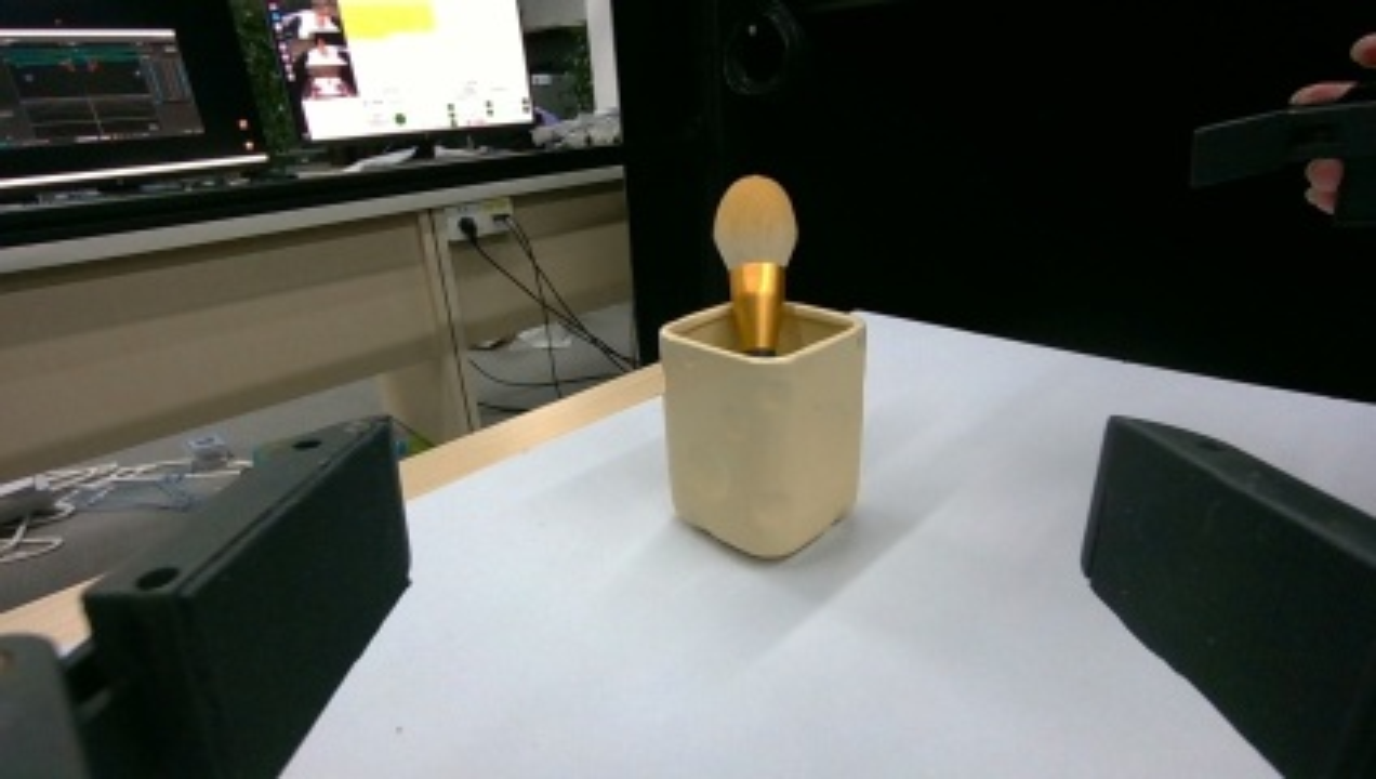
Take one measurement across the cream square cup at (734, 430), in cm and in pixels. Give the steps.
True size ≈ 9.6 cm
Opposite edges: (666, 430), (861, 430)
Apparent size = 861 - 666 = 195 px
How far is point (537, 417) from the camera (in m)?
0.56
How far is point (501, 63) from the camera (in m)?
1.73
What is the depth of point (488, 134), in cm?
177.1
